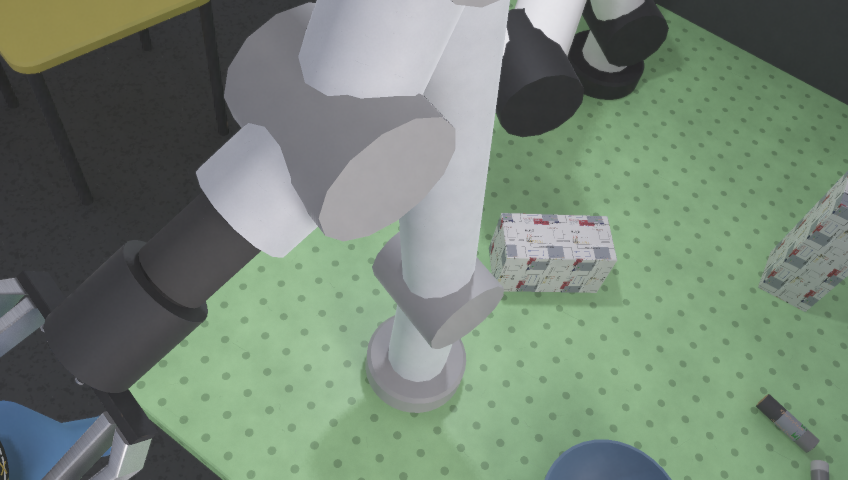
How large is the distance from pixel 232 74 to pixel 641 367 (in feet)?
2.154

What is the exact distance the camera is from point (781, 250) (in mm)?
944

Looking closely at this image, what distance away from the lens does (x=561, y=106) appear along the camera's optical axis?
0.787 meters

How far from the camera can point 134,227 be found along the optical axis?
5.842 ft

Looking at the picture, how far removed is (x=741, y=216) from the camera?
3.355ft

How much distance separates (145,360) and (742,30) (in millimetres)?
1111

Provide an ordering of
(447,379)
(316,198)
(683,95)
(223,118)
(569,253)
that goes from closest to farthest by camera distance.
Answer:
(316,198) < (447,379) < (569,253) < (683,95) < (223,118)

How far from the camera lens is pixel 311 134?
34.4 centimetres

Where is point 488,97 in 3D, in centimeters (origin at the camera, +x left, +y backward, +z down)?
(-3.6, -41.7, -7.9)

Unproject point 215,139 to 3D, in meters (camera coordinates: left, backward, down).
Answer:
(0.544, -1.955, -0.262)

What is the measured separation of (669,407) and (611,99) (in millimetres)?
474

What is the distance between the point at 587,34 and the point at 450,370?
23.68 inches

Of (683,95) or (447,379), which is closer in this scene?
(447,379)

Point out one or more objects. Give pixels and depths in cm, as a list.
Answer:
- battery [787,423]: 84.0 cm

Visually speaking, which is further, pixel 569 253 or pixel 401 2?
pixel 569 253

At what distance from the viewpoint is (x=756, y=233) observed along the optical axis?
101.0 centimetres

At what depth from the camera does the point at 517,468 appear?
2.600 feet

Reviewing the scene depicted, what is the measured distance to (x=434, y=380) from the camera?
798mm
